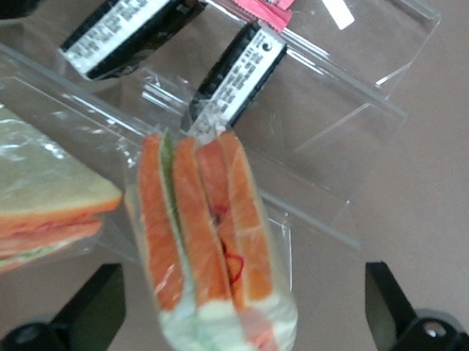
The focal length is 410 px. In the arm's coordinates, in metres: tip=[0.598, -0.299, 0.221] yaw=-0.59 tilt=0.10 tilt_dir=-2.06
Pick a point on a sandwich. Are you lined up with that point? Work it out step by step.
Sandwich: pixel (208, 243)
Going straight down, the gripper lands at: (248, 266)
Offset right in the image ≈ -0.014 m
Offset up in the image ≈ 0.011 m
Image right, in the arm's axes = (cos(yaw), sin(yaw)) = (cos(-0.59), sin(-0.59)) = (0.831, -0.556)
Image up, in the arm's axes = (-sin(yaw), cos(yaw)) = (0.556, 0.831)
Move = offset right × image right + offset up × image up = -0.014 × (0.831, -0.556) + 0.011 × (0.556, 0.831) = (-0.006, 0.017) m
Target = tip + move = (0.598, -0.299) + (-0.006, 0.017) = (0.592, -0.282) m
Length of the move = √((-0.006)² + 0.017²) = 0.018 m
Lined up (within 0.02 m)? 0.018 < 0.02, so yes
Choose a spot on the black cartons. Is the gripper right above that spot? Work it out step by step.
Black cartons: pixel (240, 73)
Going straight down, the gripper lands at: (248, 266)
Offset right in the image ≈ -0.007 m
Offset up in the image ≈ 0.064 m
Image right, in the arm's axes = (cos(yaw), sin(yaw)) = (cos(-0.59), sin(-0.59)) = (0.831, -0.556)
Image up, in the arm's axes = (-sin(yaw), cos(yaw)) = (0.556, 0.831)
Move = offset right × image right + offset up × image up = -0.007 × (0.831, -0.556) + 0.064 × (0.556, 0.831) = (0.030, 0.057) m
Target = tip + move = (0.598, -0.299) + (0.030, 0.057) = (0.628, -0.242) m
Length of the move = √(0.030² + 0.057²) = 0.064 m
Lined up (within 0.02 m)? 0.064 ≥ 0.02, so no
